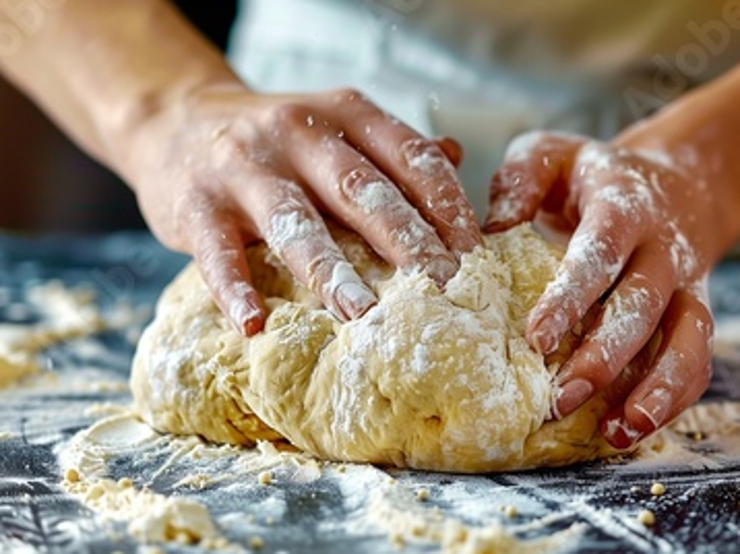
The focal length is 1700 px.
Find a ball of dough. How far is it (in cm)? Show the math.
Pixel: (375, 366)
Endpoints: (135, 362), (602, 404)
Size in the image = √((602 − 135)² + (404 − 362)²) = 469 px
True size ≈ 22.0 cm
Distance from the camera = focal length × true size / size in the image = 1700 × 22.0 / 469 = 79.7 cm
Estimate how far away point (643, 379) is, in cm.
80.8
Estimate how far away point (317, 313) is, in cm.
81.9
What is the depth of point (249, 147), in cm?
85.6
